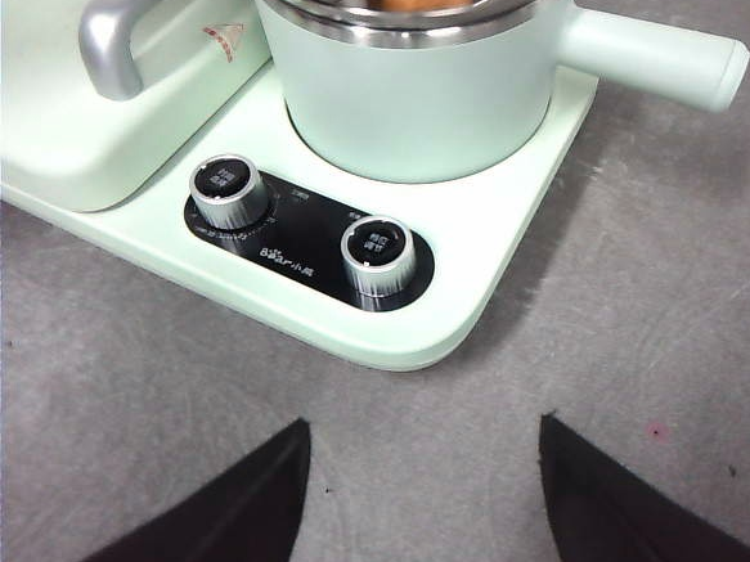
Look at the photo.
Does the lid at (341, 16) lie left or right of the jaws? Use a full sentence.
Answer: Relative to the gripper, the lid at (341, 16) is on the left.
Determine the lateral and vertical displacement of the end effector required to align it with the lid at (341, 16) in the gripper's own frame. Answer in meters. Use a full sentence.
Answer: To center the lid at (341, 16) on the tool axis, the gripper moves 0.03m to the left and 0.09m up.
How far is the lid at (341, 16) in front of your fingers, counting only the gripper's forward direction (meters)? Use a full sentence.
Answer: Along the tool axis, the lid at (341, 16) sits beyond the tool tip by 0.16m.
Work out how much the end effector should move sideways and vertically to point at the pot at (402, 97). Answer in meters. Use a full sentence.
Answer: Getting the TCP in line with the pot takes 0.01m to the left and 0.06m up.
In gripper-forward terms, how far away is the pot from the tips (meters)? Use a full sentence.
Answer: The forward offset of the pot from the gripper's fingertips along the gripper's axis is 0.17m.
